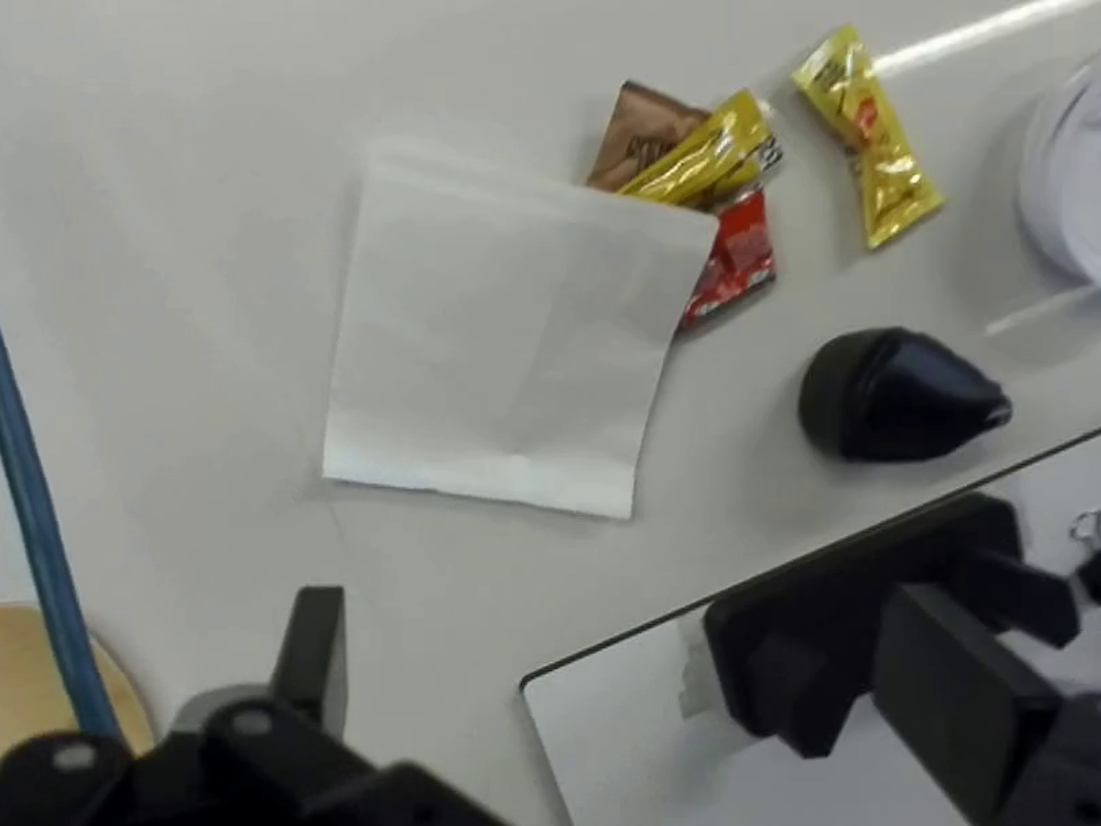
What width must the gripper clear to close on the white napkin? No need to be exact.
~12 cm

